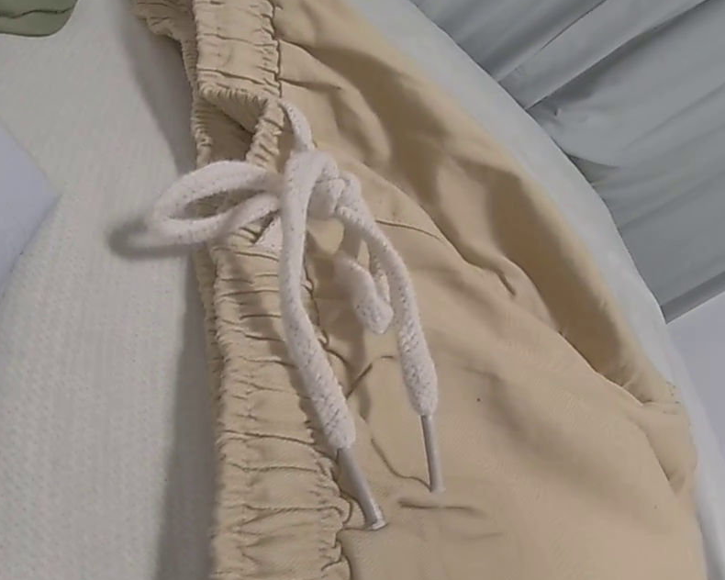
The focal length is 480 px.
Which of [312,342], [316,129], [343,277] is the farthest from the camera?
[316,129]

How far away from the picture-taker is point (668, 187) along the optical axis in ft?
4.950

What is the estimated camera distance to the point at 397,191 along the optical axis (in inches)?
7.72

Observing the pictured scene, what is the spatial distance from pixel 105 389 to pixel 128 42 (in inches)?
6.21

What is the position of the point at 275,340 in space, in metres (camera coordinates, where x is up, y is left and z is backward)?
(-0.012, 0.021, -0.118)

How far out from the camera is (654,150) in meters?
1.394

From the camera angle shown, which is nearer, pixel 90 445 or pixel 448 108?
pixel 90 445

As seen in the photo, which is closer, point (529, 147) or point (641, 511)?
point (641, 511)

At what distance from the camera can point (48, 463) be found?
7.8cm

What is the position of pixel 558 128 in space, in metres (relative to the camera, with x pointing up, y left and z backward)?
(0.486, -0.549, -1.347)

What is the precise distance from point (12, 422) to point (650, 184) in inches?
71.00

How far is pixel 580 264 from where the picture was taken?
0.237 metres

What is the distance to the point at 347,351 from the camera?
0.129m

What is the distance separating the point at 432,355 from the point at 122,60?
162 mm

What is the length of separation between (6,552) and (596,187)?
1727 millimetres

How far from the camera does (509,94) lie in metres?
1.293

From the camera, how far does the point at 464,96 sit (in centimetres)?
63.5

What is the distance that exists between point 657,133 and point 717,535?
131.2 centimetres

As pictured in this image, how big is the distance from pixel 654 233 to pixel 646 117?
525mm

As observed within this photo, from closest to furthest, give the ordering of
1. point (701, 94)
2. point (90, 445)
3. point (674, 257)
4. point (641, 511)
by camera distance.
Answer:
1. point (90, 445)
2. point (641, 511)
3. point (701, 94)
4. point (674, 257)

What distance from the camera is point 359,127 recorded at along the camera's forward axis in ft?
0.617

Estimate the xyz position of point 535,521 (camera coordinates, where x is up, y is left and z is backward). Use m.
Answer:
(-0.088, -0.070, -0.165)

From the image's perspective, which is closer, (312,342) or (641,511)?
(312,342)
